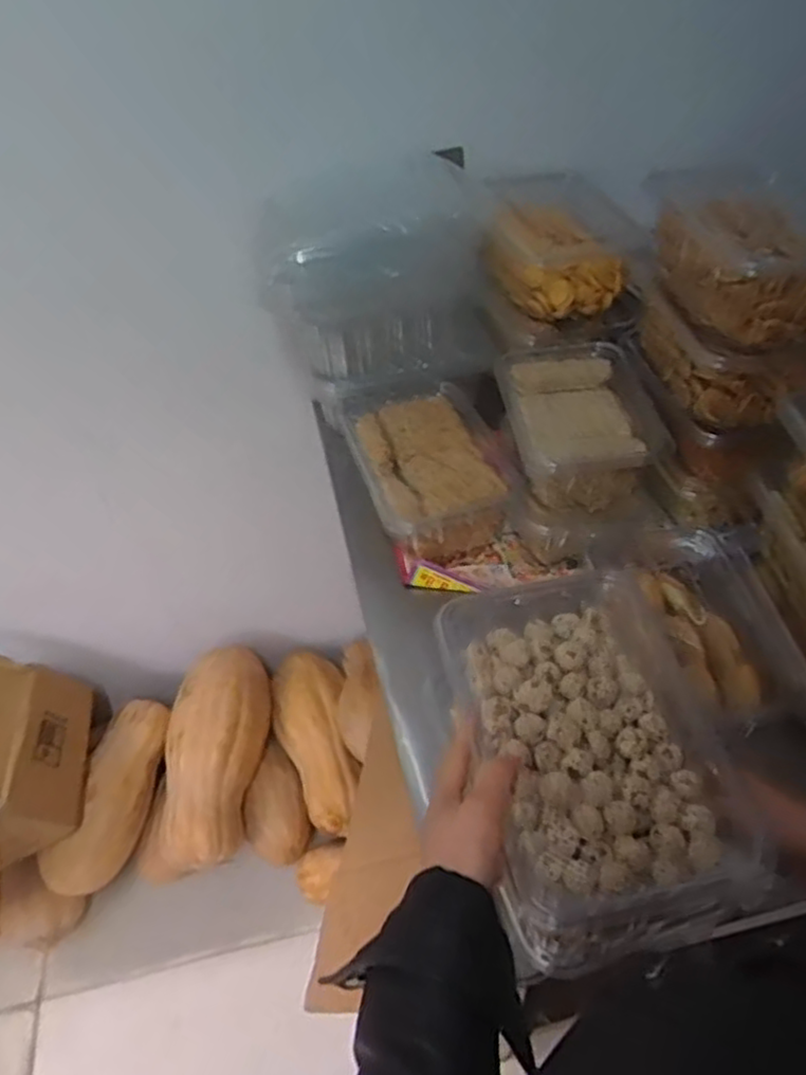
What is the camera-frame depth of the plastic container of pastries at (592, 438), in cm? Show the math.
Opposite edges: (510, 430), (667, 431)
Physical size parallel to the image plane ~ 17.4 cm
Size in pixels = sqrt((667 - 510)**2 + (431 - 430)**2) = 157 px
Focal length ~ 740 px
Distance from the camera = focal length * physical size / size in pixels = 740 * 17.4 / 157 = 82.0 cm
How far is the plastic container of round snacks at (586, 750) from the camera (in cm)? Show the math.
Opposite edges: (550, 580), (654, 952)
Physical size parallel to the image plane ~ 27.7 cm
Size in pixels = sqrt((654 - 550)**2 + (952 - 580)**2) = 386 px
Distance from the camera = focal length * physical size / size in pixels = 740 * 27.7 / 386 = 53.1 cm
